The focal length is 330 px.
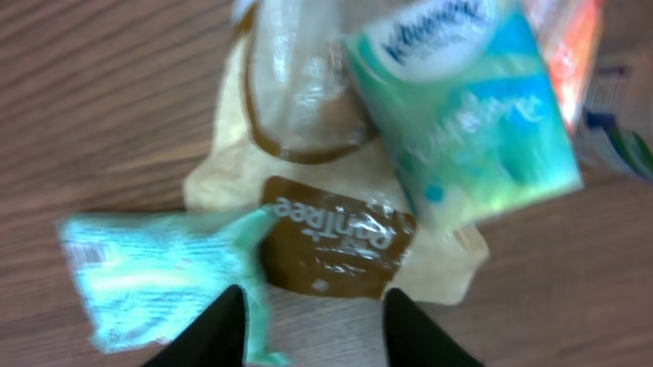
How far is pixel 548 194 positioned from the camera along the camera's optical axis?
4.20 inches

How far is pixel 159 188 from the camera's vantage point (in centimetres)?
17.9

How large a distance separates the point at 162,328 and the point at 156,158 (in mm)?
92

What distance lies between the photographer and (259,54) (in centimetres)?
15.9

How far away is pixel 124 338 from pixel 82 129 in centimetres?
11.9

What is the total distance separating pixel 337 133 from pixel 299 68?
36 mm

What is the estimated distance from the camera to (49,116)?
6.85 inches

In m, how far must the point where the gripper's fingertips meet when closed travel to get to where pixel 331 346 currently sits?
0.118

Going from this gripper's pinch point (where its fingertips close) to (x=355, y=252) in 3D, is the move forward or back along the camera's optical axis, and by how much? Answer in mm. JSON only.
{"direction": "forward", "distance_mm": 56}

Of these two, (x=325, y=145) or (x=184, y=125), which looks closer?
(x=325, y=145)

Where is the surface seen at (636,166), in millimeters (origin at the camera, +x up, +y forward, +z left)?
(6, 126, -120)

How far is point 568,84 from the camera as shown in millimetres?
130

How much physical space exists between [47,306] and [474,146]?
0.250m

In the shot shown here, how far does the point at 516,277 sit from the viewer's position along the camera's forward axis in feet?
0.591

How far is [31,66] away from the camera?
169 mm

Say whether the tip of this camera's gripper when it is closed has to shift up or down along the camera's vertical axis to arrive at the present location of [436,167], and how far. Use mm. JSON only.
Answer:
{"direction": "up", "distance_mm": 40}

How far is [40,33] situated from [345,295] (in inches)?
8.00

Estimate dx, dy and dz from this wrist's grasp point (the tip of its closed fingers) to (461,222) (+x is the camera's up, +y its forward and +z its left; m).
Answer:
(0.021, 0.021, -0.049)

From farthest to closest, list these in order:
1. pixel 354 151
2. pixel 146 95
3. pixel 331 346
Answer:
pixel 331 346
pixel 146 95
pixel 354 151

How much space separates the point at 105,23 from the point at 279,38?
0.089 metres

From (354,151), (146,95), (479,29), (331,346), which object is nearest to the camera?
(479,29)

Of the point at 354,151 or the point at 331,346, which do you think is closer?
the point at 354,151

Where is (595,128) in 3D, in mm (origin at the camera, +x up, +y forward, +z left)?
(22, 133, -111)

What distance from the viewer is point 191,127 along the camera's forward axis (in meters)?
0.172

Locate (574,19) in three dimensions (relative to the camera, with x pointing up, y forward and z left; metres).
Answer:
(0.060, 0.120, -0.092)

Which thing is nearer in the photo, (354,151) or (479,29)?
(479,29)

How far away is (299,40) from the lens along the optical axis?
151mm
